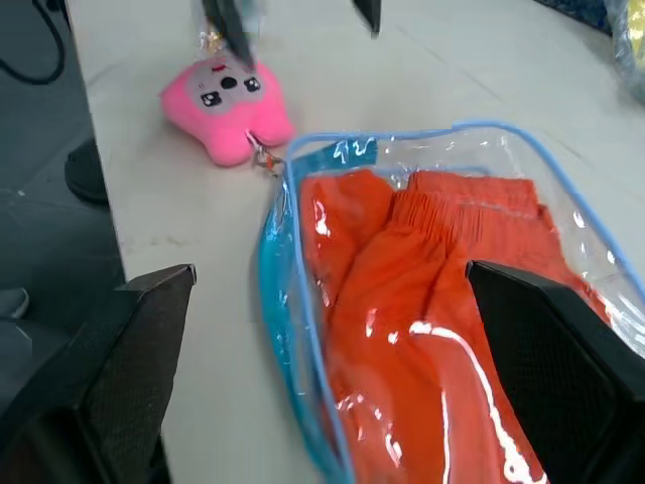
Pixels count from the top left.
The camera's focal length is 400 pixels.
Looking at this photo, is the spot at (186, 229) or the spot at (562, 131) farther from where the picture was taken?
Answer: spot at (562, 131)
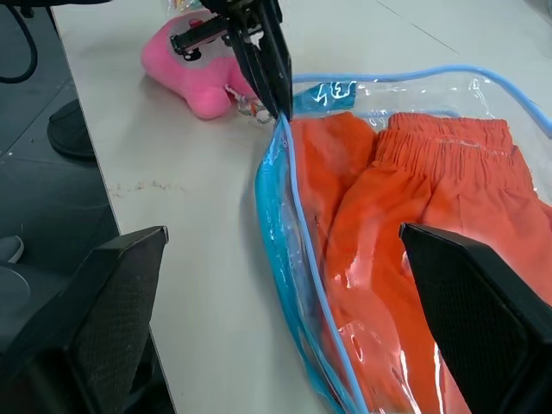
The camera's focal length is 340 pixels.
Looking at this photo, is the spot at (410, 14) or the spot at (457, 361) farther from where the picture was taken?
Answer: spot at (410, 14)
